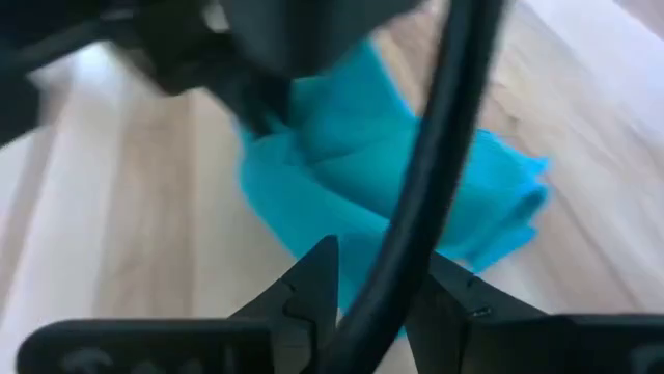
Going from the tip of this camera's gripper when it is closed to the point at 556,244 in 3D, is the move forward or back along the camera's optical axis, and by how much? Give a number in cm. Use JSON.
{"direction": "forward", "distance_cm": 4.8}

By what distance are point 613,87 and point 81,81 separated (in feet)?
1.433

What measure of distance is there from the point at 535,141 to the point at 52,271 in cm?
28.7

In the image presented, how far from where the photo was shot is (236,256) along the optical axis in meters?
0.179

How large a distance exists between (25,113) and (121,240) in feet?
0.359

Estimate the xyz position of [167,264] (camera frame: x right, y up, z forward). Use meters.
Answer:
(-0.090, -0.041, 0.183)

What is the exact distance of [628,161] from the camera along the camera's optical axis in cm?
17.6

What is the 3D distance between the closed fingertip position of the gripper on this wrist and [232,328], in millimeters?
78

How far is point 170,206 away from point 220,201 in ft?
0.108

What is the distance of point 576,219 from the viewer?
0.163 metres

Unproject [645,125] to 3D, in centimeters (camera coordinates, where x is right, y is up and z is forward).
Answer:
(17.5, 3.5, 18.7)

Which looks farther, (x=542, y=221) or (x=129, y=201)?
(x=129, y=201)

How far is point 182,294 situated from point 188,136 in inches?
4.83

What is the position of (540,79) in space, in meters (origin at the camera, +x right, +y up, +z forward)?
(0.138, 0.073, 0.222)

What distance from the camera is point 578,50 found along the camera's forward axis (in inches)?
9.16

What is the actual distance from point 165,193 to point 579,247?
0.757 feet

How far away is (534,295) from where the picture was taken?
5.68 inches

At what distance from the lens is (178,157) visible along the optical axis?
9.23 inches

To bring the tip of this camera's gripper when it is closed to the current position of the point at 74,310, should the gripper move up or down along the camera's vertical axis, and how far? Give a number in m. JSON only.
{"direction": "down", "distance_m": 0.045}

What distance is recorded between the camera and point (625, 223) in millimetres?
157

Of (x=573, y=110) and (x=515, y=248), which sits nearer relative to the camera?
(x=515, y=248)

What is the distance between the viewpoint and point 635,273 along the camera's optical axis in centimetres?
14.4

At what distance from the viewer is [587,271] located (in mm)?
148

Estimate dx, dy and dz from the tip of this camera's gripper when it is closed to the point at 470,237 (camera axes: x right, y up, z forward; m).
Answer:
(0.050, -0.003, 0.038)
